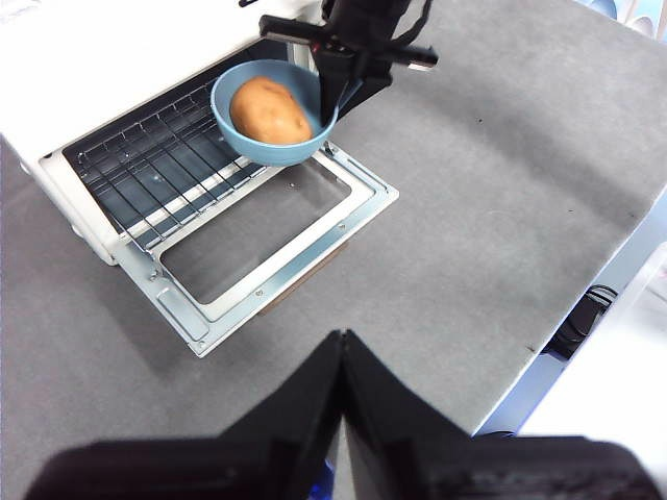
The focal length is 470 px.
Query: Given the gripper's current pointing direction, how far ahead of the fingertips is the blue bowl near (273, 154)?
A) 80.2 cm
B) 37.7 cm
Result: B
Query: aligned with the blue bowl near (273, 154) within 3 cm?
A) No
B) Yes
Result: A
